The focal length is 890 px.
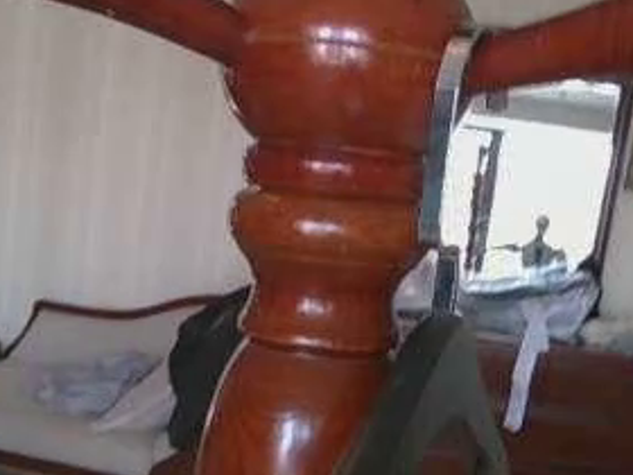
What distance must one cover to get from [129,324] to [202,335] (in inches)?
30.02

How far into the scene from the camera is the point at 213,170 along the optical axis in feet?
11.307

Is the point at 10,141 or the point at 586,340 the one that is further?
the point at 10,141

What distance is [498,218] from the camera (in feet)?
10.594

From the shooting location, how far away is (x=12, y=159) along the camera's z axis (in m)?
3.575

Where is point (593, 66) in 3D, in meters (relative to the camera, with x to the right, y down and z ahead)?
(0.086, -0.052, 0.281)

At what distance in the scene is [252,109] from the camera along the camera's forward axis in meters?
0.302

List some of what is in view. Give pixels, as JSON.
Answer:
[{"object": "clothes hanger", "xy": [389, 464]}]

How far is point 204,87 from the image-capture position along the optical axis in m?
3.437

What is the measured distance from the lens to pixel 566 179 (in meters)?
3.191

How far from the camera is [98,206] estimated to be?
3.524m

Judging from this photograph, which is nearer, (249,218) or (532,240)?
(249,218)

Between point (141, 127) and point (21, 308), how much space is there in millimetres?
875

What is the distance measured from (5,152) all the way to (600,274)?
91.38 inches

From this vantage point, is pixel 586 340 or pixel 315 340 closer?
pixel 315 340

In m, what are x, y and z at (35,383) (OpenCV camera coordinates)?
(-1.002, 0.522, 3.162)

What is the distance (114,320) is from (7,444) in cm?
72.4

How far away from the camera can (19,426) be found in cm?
283.3
